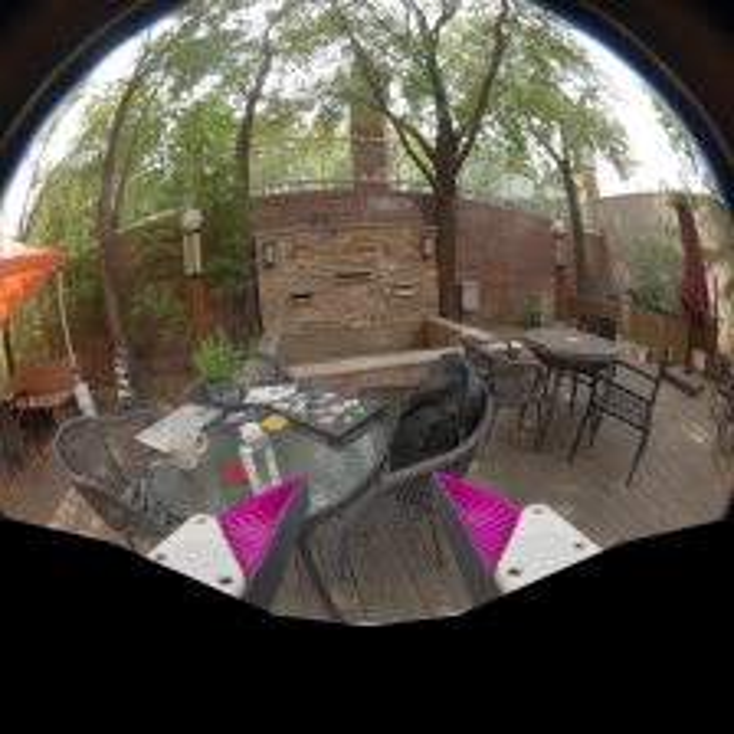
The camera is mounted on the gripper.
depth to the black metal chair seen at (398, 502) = 0.85 m
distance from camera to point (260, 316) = 3.58 m
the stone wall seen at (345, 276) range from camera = 3.73 m
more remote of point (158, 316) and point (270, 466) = point (158, 316)
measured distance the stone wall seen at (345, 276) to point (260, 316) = 1.26 m
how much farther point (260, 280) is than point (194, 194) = 0.96 m
